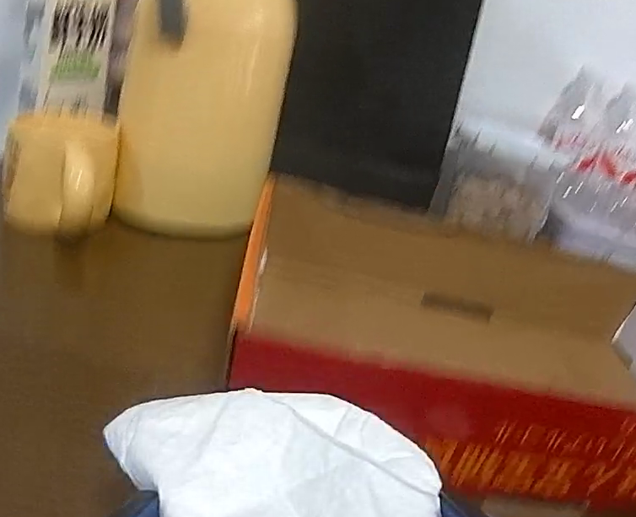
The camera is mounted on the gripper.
How far from the camera would you say the spot at <581, 243> is?
A) 21.7 cm B) 44.3 cm C) 63.2 cm D) 31.0 cm
=> C)
How far does the camera sit from the spot at <573, 317>?
A) 70.2 cm B) 49.0 cm
=> B)
What's the camera's distance to the spot at <381, 77>?
A) 60.7 cm B) 37.7 cm
=> A)
Is the spot at <607, 17> less than 51 cm away from where the picture was taken?
A) No B) Yes
=> A)
